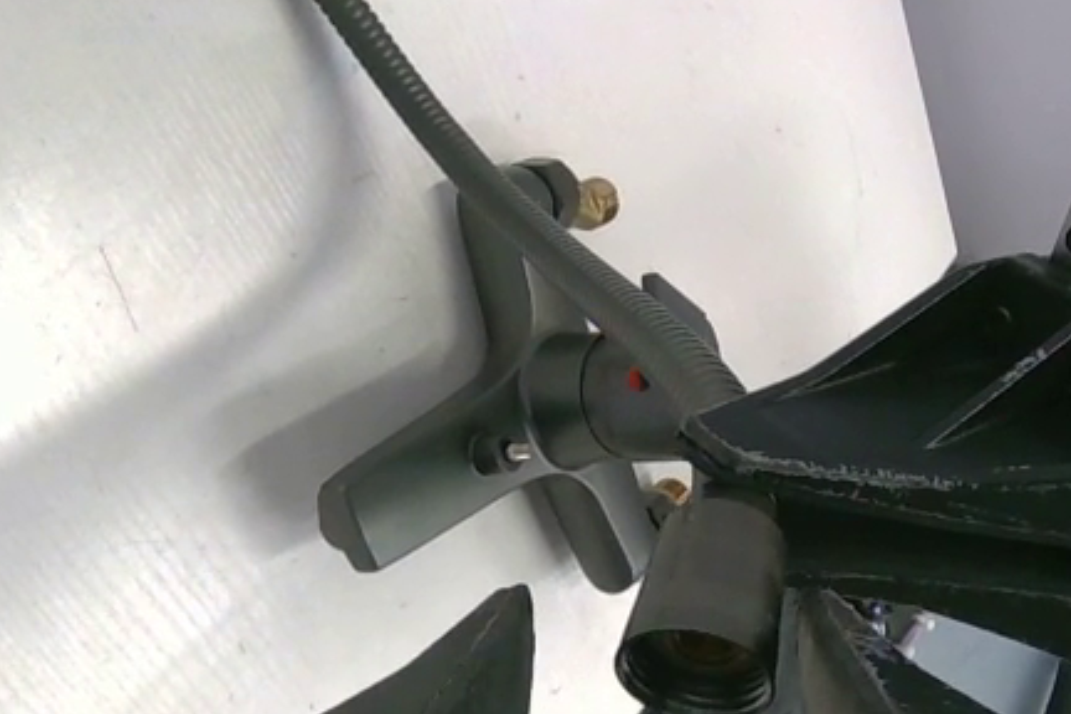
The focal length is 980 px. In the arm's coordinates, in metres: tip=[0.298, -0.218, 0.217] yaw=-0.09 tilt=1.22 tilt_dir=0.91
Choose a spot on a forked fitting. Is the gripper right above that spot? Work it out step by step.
Forked fitting: pixel (526, 417)
Spot straight below the gripper: (68, 568)
Gap right in the image ≈ 0.134 m
Gap up in the image ≈ 0.049 m
Image right, in the arm's axes = (cos(yaw), sin(yaw)) = (cos(-0.09), sin(-0.09)) = (0.996, -0.090)
Image up, in the arm's axes = (-sin(yaw), cos(yaw)) = (0.090, 0.996)
Move = gap right × image right + gap up × image up = 0.134 × (0.996, -0.090) + 0.049 × (0.090, 0.996) = (0.138, 0.037) m
Goal = tip + move = (0.298, -0.218) + (0.138, 0.037) = (0.436, -0.181) m
Length of the move = √(0.138² + 0.037²) = 0.143 m
Lined up (within 0.02 m)? 0.143 ≥ 0.02, so no
